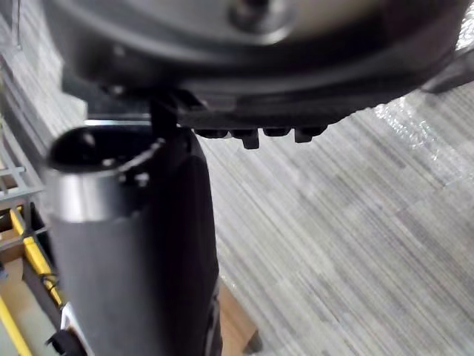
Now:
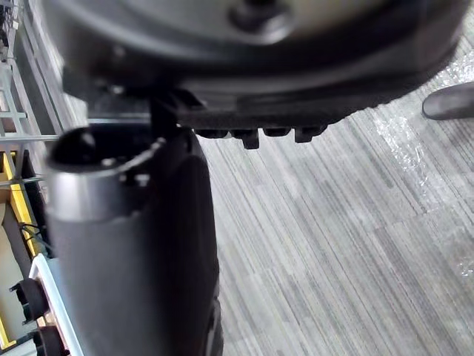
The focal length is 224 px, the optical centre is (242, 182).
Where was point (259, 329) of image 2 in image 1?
[299, 334]
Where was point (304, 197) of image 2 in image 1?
[316, 194]
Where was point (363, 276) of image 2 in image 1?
[394, 261]
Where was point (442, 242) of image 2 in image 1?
[468, 212]
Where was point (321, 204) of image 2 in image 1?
[335, 198]
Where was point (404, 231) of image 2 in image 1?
[426, 208]
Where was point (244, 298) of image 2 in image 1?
[277, 306]
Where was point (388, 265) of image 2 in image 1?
[417, 245]
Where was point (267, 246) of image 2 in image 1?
[290, 250]
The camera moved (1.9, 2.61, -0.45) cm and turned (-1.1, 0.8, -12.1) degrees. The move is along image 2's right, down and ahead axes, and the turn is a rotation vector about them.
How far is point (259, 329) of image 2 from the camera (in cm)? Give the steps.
In image 1: (299, 334)
Lens distortion: small
With the camera's turn undone = (299, 334) rotated by (1.1, -0.8, 12.1) degrees = (263, 336)
Parallax in y = 336 - 329 = 7 px, too small to triangulate
Depth by eye ≈ 107.8 cm
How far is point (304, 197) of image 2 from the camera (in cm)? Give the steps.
In image 1: (316, 194)
Lens distortion: small
With the camera's turn undone = (316, 194) rotated by (1.1, -0.8, 12.1) degrees = (309, 205)
Parallax in y = 205 - 197 = 8 px, too small to triangulate
Depth by eye ≈ 78.2 cm
